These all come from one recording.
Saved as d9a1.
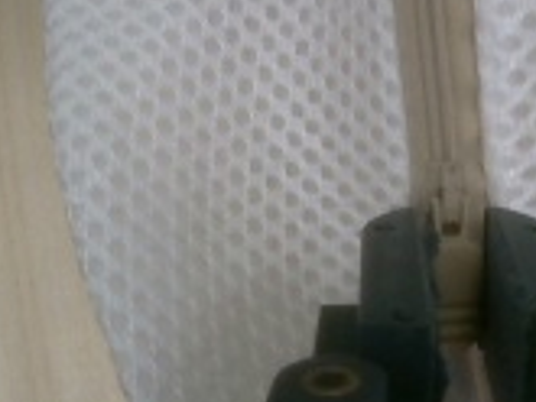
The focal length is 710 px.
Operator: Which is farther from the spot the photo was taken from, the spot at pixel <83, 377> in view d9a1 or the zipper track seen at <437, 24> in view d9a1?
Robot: I'd go with the spot at pixel <83, 377> in view d9a1.
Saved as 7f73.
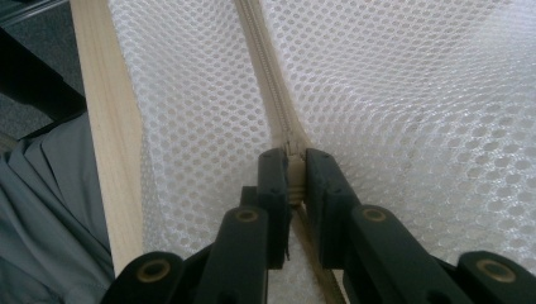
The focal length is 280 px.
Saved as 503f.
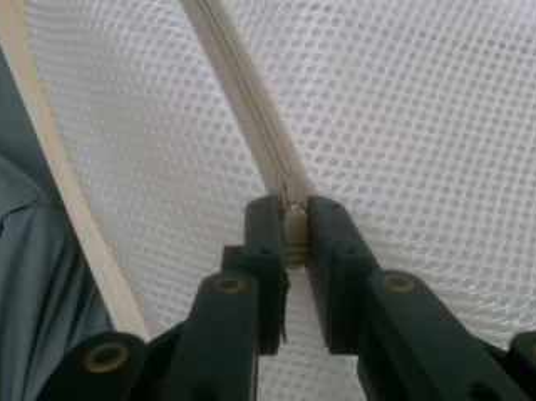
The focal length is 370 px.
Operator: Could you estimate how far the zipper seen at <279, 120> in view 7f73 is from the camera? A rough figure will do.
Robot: 99 mm.
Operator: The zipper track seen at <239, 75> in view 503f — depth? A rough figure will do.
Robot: The camera is 113 mm from the zipper track seen at <239, 75> in view 503f.
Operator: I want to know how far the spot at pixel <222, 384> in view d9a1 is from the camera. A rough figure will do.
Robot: 114 mm, roughly.
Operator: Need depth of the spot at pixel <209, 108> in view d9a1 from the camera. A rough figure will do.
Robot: About 114 mm.
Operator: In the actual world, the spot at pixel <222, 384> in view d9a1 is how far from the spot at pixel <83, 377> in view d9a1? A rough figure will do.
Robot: ~39 mm
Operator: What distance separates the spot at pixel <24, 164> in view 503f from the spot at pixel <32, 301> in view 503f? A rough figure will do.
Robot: About 94 mm apart.
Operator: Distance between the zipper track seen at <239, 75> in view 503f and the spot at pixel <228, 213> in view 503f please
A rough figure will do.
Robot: Estimated: 44 mm.
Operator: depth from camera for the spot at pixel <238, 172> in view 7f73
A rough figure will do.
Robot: Approximately 95 mm.
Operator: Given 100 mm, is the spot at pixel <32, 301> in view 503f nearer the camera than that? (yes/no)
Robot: No.
